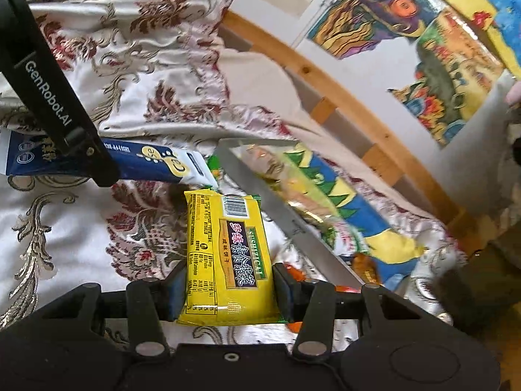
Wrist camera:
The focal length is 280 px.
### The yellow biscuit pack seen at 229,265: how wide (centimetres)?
I'd estimate 4.3 cm.

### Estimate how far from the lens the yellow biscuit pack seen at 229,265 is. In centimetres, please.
Maybe 13.5 cm.

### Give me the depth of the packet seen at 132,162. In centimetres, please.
It's roughly 17.3 cm from the lens.

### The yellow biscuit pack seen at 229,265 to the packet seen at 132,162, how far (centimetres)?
The distance is about 9.4 cm.

